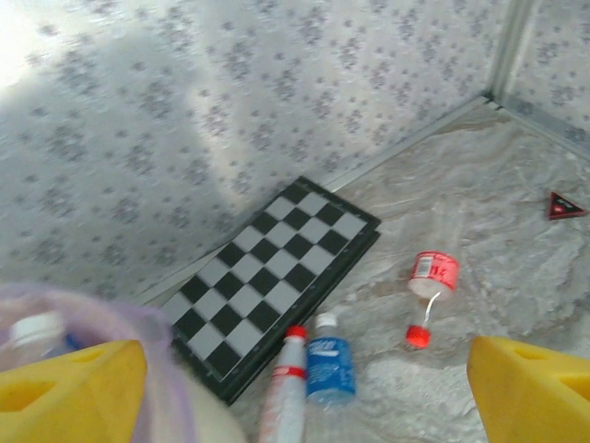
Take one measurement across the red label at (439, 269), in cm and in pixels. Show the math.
Physical size ≈ 6.0 cm
Edge pixels: (415, 263), (458, 274)
Size in the image = √((458 - 415)² + (274 - 263)²) = 44 px
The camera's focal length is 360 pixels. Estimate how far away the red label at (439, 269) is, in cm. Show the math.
Depth = focal length · physical size / size in the image = 360 · 6.0 / 44 = 49.1 cm
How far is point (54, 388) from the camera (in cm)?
6.7
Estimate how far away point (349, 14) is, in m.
0.511
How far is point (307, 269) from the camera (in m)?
0.559
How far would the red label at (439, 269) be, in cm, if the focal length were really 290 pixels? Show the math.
Depth = focal length · physical size / size in the image = 290 · 6.0 / 44 = 39.5 cm
